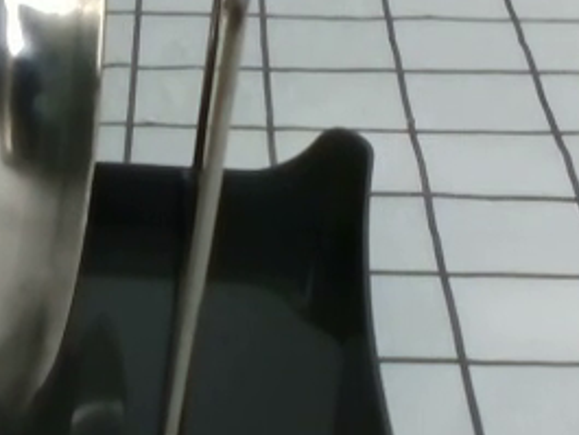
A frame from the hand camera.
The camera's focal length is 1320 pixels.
Operator: In this picture, how far from the camera is the surface at (287,353)? Reply in plain English.
Robot: Approximately 40.3 cm.
Operator: Find the distance between the surface at (348,425) and the camera. Reply in plain English.
Robot: 38.0 cm or so.
Operator: Give the depth of the surface at (269,121) relative to the camera. Reply in plain English.
Robot: Roughly 50.5 cm from the viewpoint.
